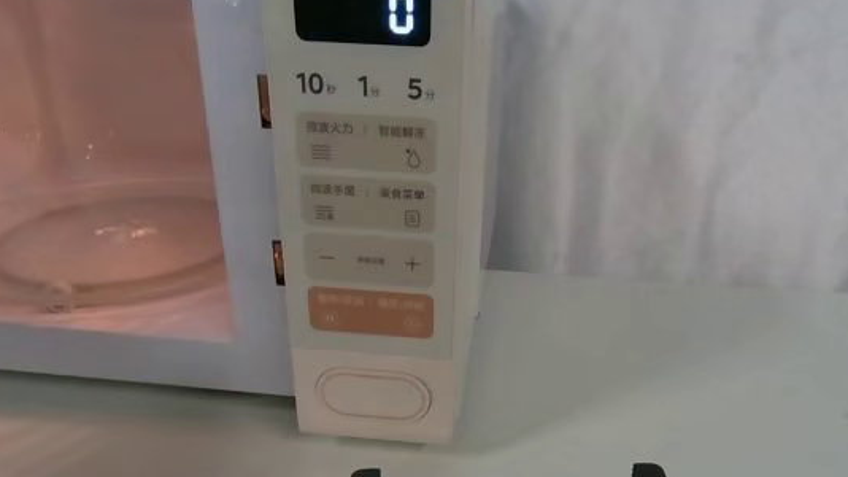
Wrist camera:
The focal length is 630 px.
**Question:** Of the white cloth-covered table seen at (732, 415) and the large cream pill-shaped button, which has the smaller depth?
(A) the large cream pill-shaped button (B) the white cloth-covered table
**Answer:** A

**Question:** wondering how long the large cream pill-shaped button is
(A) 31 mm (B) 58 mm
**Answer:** B

